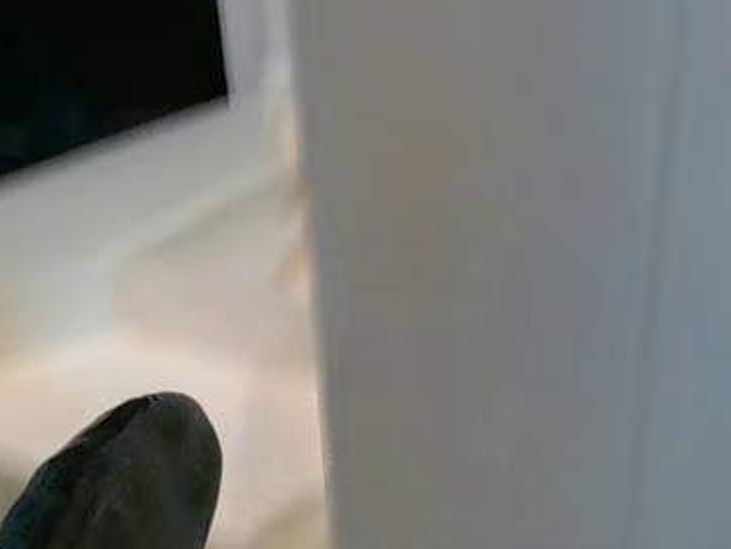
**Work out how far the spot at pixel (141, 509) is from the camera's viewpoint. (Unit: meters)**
Maybe 0.074 m.

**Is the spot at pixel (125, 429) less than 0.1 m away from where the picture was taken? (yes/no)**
yes

